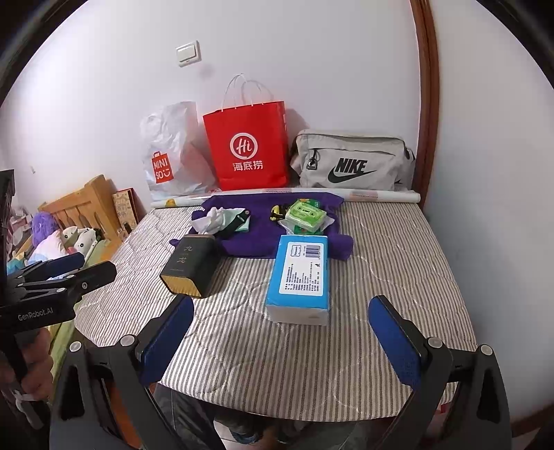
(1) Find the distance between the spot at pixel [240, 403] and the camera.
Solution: Approximately 22.9 cm.
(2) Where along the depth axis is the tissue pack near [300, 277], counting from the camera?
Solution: Approximately 32.6 cm.
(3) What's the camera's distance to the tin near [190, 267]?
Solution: Approximately 35.9 cm.
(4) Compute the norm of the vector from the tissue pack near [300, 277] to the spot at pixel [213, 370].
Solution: Approximately 20.4 cm.
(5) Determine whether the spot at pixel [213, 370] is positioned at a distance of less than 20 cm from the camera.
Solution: No.
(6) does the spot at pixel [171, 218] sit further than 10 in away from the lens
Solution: Yes.
